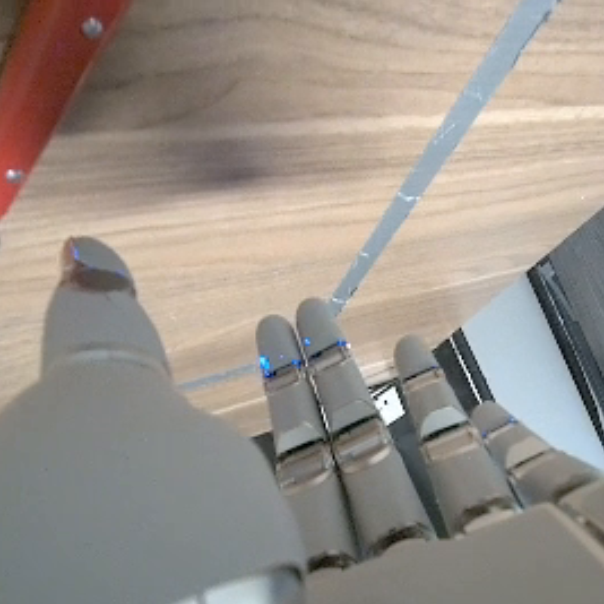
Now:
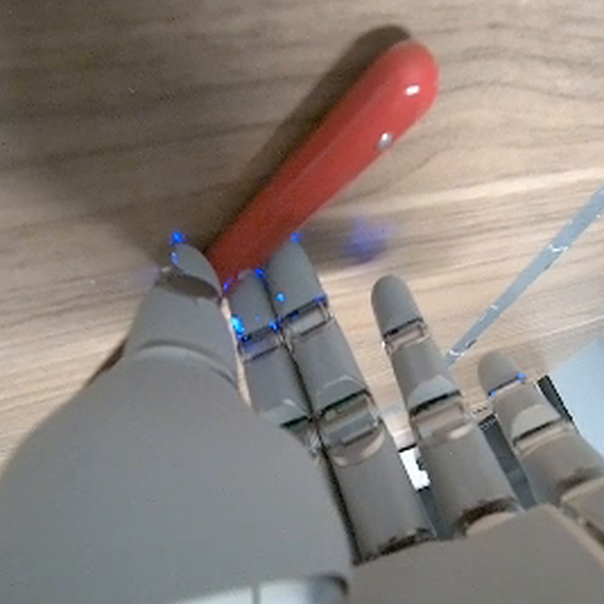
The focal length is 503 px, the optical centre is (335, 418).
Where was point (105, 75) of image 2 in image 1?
out of view
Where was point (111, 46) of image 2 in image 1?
out of view
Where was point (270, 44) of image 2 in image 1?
out of view
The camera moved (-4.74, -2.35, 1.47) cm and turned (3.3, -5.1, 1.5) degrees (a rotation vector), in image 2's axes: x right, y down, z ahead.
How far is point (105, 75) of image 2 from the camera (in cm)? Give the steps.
Match in image 1: out of view, so can't triangulate
Depth ≈ 7.6 cm
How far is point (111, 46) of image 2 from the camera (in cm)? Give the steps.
Match in image 1: out of view, so can't triangulate
Depth ≈ 7.3 cm
